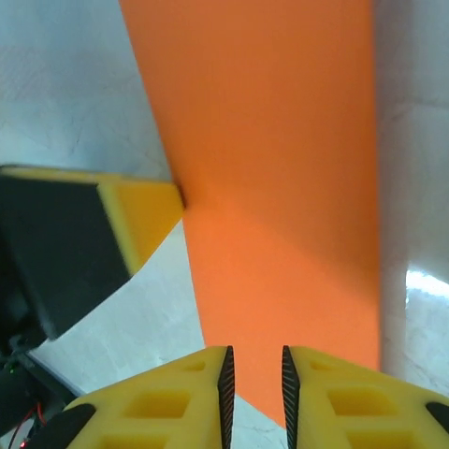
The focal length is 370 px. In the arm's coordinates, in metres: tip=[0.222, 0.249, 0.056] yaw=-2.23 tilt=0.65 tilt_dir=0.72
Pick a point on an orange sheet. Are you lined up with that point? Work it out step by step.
Orange sheet: pixel (259, 84)
Spot straight below the gripper: (340, 286)
Gap right in the picture ≈ -0.033 m
Gap up in the picture ≈ 0.067 m
Picture right, in the arm's axes = (cos(yaw), sin(yaw)) = (cos(-2.23), sin(-2.23)) = (-0.612, -0.790)
Picture up, in the arm's axes = (-sin(yaw), cos(yaw)) = (0.790, -0.612)
Move = gap right × picture right + gap up × picture up = -0.033 × (-0.612, -0.790) + 0.067 × (0.790, -0.612) = (0.073, -0.015) m
New position = tip + move = (0.222, 0.249) + (0.073, -0.015) = (0.295, 0.234) m
Distance to move = √(0.073² + (-0.015)²) = 0.075 m
Lined up (within 0.02 m)? 0.075 ≥ 0.02, so no
